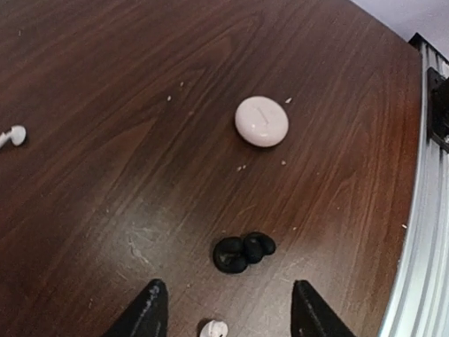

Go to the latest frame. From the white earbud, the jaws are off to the right as seen in the photo.
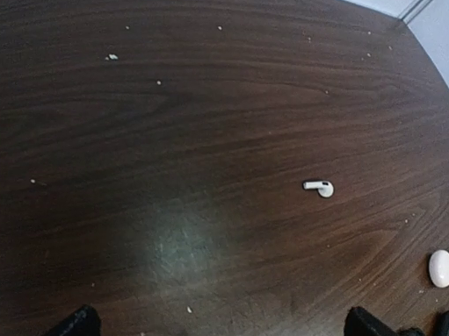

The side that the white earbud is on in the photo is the right.
